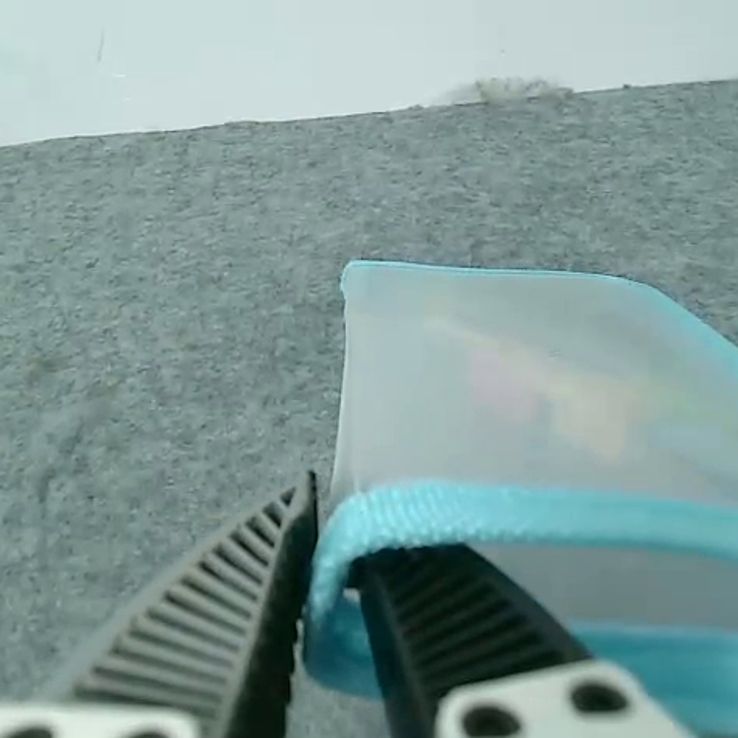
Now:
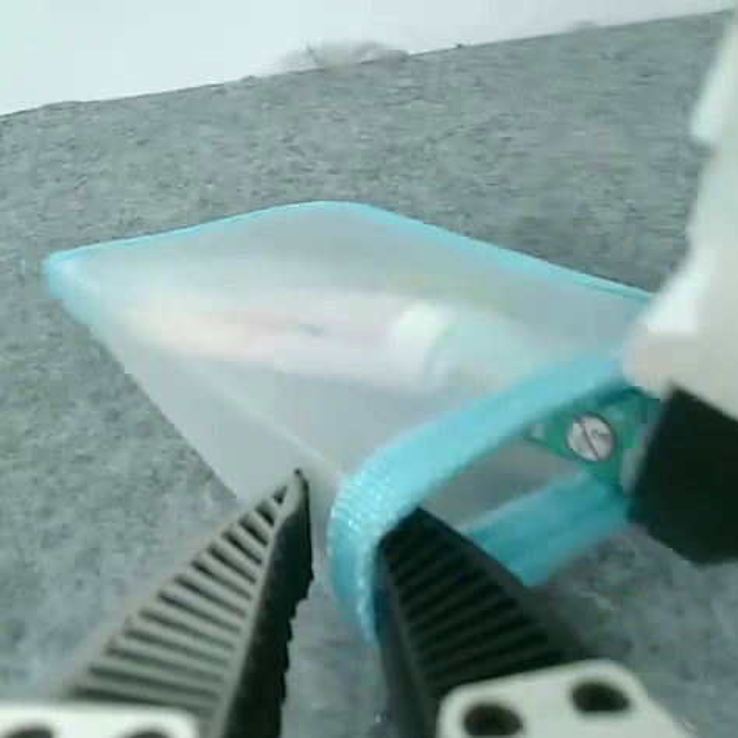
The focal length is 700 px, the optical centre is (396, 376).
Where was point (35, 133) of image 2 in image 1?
[217, 148]
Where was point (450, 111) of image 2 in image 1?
[614, 151]
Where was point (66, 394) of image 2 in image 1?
[238, 395]
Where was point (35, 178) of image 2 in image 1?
[216, 190]
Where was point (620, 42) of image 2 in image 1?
out of view
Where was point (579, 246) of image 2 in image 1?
out of view
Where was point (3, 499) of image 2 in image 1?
[179, 486]
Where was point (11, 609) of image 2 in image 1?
hidden
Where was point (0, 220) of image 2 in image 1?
[185, 227]
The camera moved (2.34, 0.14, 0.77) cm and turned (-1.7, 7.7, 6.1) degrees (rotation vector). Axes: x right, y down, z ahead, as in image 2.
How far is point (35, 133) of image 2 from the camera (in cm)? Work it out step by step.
Same point in image 1: (217, 148)
Lens distortion: small
Corrected for the turn = (217, 148) rotated by (1.7, -7.7, -6.1) degrees = (84, 140)
Shift in x = 84 − 35 = 49 px
Pixels from centre = 84 − 396 = -312 px
Depth = (focal length × move right − pixels from centre × move ahead) ÷ shift = (700 × 2.34 − (-312) × 0.77) ÷ 49 = (1638 − (-240.24)) ÷ 49 = 1878.24 ÷ 49 = 38.3 cm
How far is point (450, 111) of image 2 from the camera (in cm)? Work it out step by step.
Same point in image 1: (614, 151)
Lens distortion: small
Corrected for the turn = (614, 151) rotated by (1.7, -7.7, -6.1) degrees = (491, 118)
Shift in x = 491 − 450 = 41 px
Pixels from centre = 491 − 396 = 95 px
Depth = (focal length × move right − pixels from centre × move ahead) ÷ shift = (700 × 2.34 − 95 × 0.77) ÷ 41 = (1638 − 73.15) ÷ 41 = 1564.85 ÷ 41 = 38.2 cm
